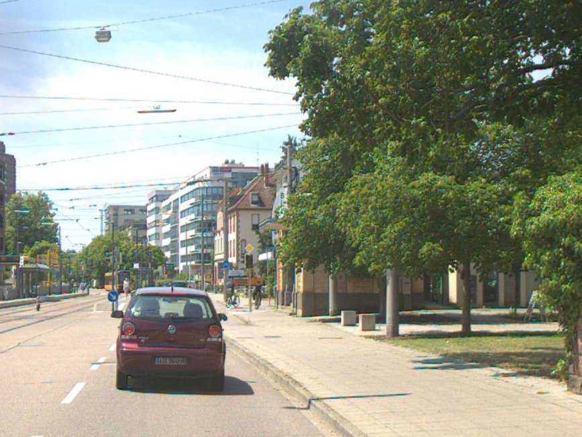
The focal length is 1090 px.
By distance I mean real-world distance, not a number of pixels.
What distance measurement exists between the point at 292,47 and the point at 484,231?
42.2ft

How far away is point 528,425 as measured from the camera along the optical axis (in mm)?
10869

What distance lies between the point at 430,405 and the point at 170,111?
3655 centimetres

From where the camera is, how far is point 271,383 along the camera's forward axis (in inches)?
705

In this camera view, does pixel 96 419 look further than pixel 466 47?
No

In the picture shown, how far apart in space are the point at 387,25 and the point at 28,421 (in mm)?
7459

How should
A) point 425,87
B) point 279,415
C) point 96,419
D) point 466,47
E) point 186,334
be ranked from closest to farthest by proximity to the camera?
point 96,419 → point 279,415 → point 186,334 → point 466,47 → point 425,87

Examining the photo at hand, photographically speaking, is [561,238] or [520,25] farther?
[520,25]

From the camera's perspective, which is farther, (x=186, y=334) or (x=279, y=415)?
(x=186, y=334)

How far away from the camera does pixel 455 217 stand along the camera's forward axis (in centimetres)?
2972

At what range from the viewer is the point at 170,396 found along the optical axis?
14949 millimetres

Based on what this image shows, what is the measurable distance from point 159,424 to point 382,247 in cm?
1960

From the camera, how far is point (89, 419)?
12105 millimetres

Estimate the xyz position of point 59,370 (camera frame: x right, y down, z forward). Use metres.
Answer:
(-4.26, 2.66, 19.65)

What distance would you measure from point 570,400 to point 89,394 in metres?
6.49

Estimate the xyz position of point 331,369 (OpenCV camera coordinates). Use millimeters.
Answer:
(696, 2500, 18979)

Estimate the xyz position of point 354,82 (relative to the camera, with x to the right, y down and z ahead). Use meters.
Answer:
(1.04, -2.13, 18.21)

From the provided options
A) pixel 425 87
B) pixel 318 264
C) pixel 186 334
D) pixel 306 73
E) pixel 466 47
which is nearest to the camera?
pixel 186 334

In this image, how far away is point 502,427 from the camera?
10.7 metres

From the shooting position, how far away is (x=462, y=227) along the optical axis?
93.2 ft

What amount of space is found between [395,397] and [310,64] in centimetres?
658

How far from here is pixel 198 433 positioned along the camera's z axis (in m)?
11.3

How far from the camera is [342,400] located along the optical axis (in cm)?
1369
